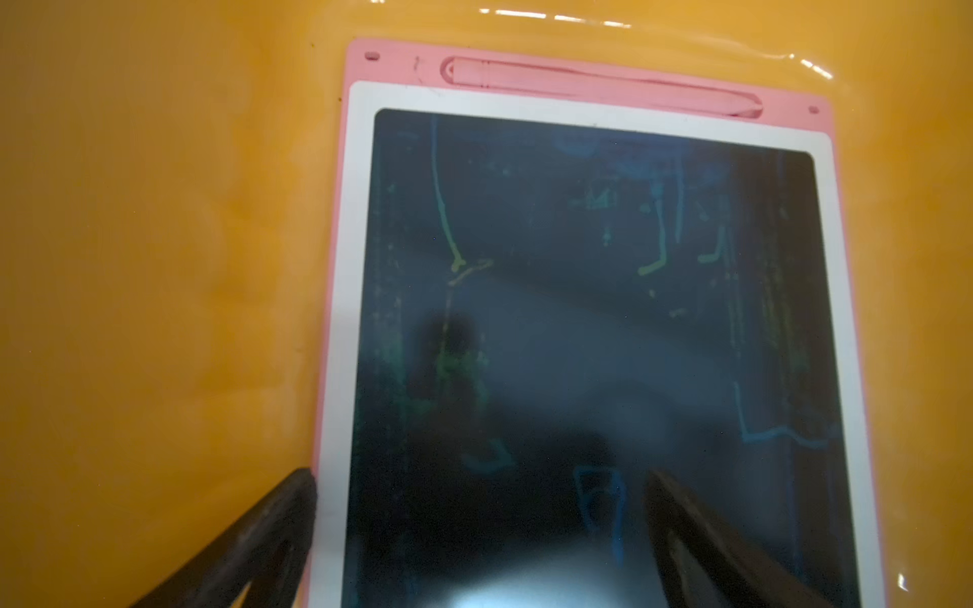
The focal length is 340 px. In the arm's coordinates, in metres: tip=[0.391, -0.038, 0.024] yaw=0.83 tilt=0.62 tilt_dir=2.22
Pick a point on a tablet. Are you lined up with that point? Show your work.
Tablet: pixel (589, 319)
Spot straight below the gripper: (478, 476)
Error right in the image ≈ 0.036 m
Error up in the image ≈ 0.045 m
Image right, in the arm's axes = (cos(yaw), sin(yaw)) = (cos(0.83), sin(0.83)) = (0.675, 0.738)
Image up, in the arm's axes = (-sin(yaw), cos(yaw)) = (-0.738, 0.675)
Move = error right × image right + error up × image up = 0.036 × (0.675, 0.738) + 0.045 × (-0.738, 0.675) = (-0.009, 0.057) m
Target = tip + move = (0.391, -0.038) + (-0.009, 0.057) = (0.382, 0.019) m
Length of the move = √((-0.009)² + 0.057²) = 0.058 m
Lined up (within 0.02 m)? 0.058 ≥ 0.02, so no
